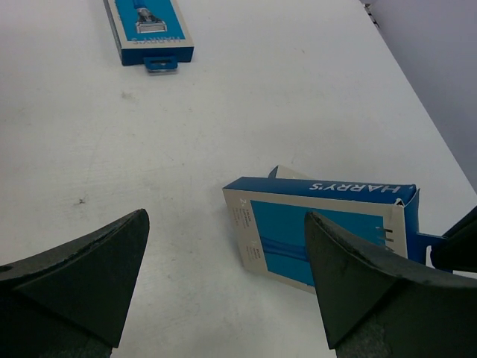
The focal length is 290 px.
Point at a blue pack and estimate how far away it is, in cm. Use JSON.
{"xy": [150, 30], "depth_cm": 45.0}
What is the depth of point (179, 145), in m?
0.425
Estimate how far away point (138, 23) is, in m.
0.449
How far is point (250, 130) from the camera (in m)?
0.474
